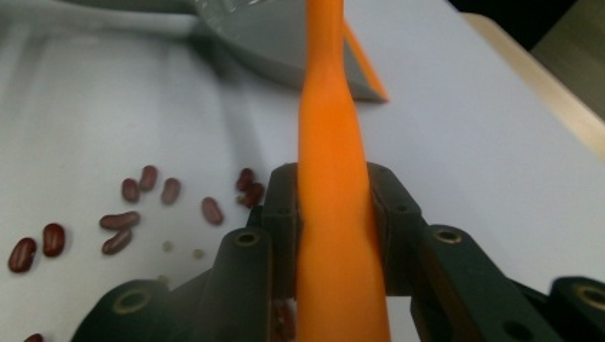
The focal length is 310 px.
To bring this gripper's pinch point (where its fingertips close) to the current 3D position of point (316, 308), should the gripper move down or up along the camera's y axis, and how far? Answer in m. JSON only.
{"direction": "down", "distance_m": 0.024}

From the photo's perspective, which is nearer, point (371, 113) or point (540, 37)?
point (371, 113)

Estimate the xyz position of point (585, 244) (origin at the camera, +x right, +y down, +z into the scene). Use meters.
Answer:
(0.184, 0.048, 0.200)

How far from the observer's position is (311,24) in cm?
9.5

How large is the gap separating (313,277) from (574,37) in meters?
1.591

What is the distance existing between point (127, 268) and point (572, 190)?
29.8cm

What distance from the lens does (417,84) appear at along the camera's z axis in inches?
11.17

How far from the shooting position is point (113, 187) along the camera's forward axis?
6.56 inches

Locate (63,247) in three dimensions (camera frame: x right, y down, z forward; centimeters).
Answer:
(-11.1, 3.6, 14.3)

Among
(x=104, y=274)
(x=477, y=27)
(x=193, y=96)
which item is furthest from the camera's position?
(x=477, y=27)

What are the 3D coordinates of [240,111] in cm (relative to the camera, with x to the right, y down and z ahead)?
(-4.4, -4.1, 22.0)

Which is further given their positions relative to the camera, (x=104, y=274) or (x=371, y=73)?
(x=371, y=73)

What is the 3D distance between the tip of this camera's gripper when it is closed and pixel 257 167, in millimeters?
88

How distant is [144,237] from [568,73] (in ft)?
5.178

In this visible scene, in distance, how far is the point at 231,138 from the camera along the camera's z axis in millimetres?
203

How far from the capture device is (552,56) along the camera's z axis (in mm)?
1236

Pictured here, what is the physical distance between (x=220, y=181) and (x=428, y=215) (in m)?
0.128

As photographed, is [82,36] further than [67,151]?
Yes

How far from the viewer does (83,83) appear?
8.30 inches

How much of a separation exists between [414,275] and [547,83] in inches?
16.69

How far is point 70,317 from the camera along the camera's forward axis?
12.7cm

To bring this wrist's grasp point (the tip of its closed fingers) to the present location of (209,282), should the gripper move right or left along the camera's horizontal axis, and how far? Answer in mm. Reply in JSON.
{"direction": "left", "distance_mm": 26}

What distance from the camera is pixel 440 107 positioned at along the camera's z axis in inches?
10.53

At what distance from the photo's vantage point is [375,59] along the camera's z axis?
299 mm

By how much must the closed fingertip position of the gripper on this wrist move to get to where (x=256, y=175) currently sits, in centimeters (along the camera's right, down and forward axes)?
(-3.6, -0.3, 7.5)

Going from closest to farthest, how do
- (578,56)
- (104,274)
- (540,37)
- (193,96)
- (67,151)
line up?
(104,274), (67,151), (193,96), (540,37), (578,56)

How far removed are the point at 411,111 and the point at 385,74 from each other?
5.0cm
